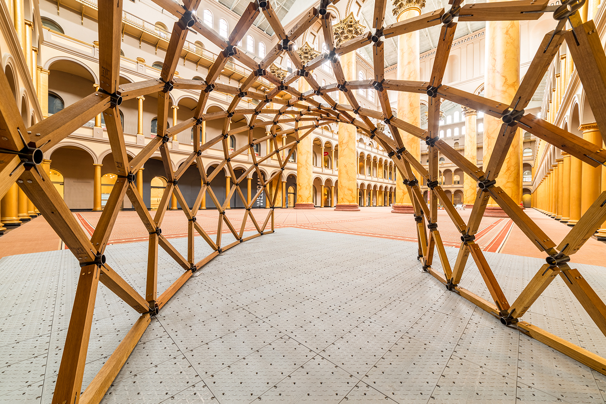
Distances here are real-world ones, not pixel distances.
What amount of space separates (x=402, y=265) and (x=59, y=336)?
10.2ft

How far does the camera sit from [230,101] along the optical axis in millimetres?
18047

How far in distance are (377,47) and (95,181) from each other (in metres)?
16.6

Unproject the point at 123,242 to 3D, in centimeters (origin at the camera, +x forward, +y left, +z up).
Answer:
(420, 326, -74)

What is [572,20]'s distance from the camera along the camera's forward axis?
1123 mm

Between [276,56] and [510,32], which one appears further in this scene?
[510,32]

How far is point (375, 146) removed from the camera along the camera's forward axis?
3309 centimetres

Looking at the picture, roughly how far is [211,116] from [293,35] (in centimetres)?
145

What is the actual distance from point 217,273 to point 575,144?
118 inches

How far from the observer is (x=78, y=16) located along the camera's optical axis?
14.3 meters

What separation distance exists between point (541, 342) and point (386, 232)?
423cm

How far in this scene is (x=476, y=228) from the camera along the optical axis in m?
1.85

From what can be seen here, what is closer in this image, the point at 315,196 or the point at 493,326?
the point at 493,326

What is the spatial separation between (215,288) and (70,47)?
17557mm

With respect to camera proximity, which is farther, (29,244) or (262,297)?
(29,244)

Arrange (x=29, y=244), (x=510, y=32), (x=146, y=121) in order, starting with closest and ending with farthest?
1. (x=29, y=244)
2. (x=510, y=32)
3. (x=146, y=121)

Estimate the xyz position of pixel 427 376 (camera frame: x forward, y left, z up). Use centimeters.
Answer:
(115, -62, -87)

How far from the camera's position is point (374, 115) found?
8.82 feet

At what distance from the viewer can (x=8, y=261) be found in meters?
2.87

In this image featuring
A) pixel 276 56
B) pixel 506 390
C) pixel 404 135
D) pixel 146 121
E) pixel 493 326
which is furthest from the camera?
pixel 146 121

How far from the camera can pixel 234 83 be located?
2094 centimetres

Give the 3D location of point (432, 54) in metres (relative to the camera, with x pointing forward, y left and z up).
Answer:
(28.48, -15.94, 18.12)

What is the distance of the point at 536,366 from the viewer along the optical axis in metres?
1.21
